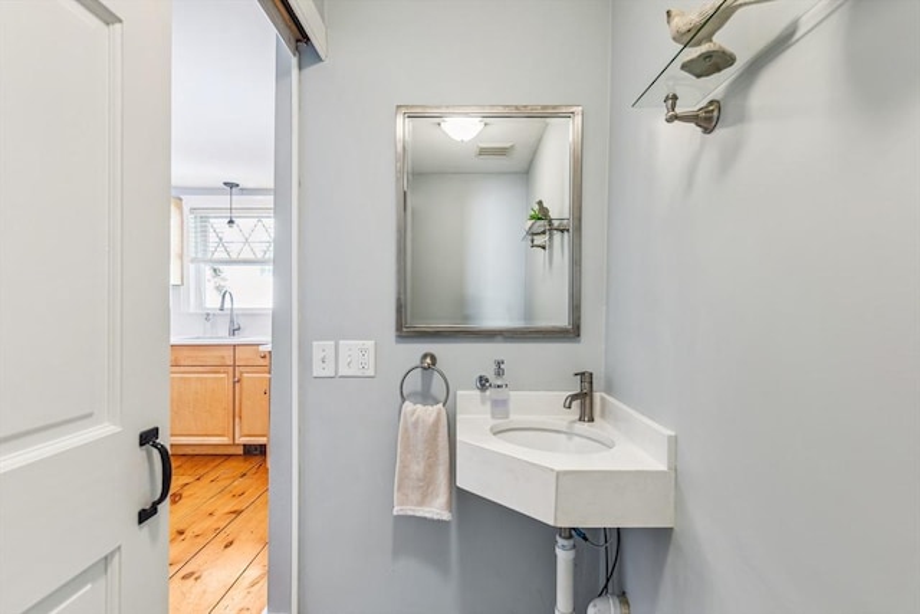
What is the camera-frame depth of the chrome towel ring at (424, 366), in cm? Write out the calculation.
Opposite edges: (433, 353), (400, 402)
Physical size across the view ≈ 21.9 cm
Size in the image = √((433 − 400)² + (402 − 353)²) = 59 px
Focal length ≈ 430 px
Distance = focal length × physical size / size in the image = 430 × 21.9 / 59 = 159.6 cm
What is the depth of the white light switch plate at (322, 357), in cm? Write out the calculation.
Opposite edges: (323, 340), (324, 378)
Physical size across the view ≈ 13.8 cm
Size in the image = √((324 − 323)² + (378 − 340)²) = 38 px
Distance = focal length × physical size / size in the image = 430 × 13.8 / 38 = 156.2 cm
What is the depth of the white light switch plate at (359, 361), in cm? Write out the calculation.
Opposite edges: (337, 358), (375, 358)
Physical size across the view ≈ 14.1 cm
Size in the image = 375 − 337 = 38 px
Distance = focal length × physical size / size in the image = 430 × 14.1 / 38 = 159.6 cm
